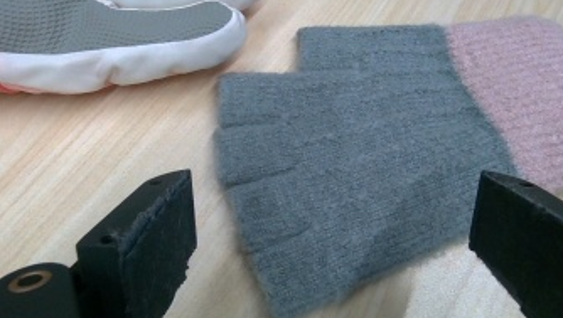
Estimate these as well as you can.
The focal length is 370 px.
Prompt: What depth does the camera see the point at (444, 71) at?
Response: Close to 154 millimeters.

Prompt: Is the pink ski glove @ (88, 24) more than 200 millimeters from where the picture was taken? True or false?
Response: False.

Prompt: What distance is the point at (179, 239) from the camera at?
Response: Roughly 87 millimeters.

